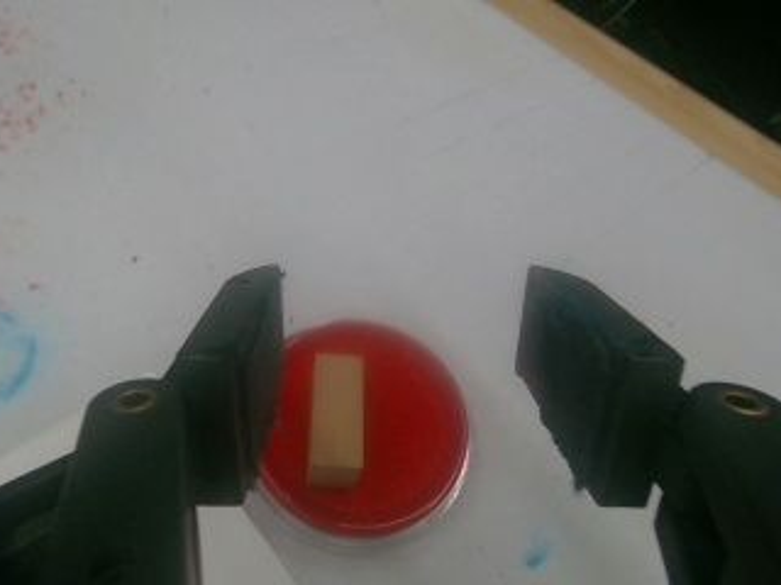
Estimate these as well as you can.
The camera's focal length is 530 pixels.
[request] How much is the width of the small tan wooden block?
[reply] 1.6 cm
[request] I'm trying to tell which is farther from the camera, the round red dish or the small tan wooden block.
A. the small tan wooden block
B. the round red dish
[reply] B
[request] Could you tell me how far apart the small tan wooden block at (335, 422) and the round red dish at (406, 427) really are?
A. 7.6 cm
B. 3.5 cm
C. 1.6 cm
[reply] B
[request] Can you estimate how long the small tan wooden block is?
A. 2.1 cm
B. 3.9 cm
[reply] B
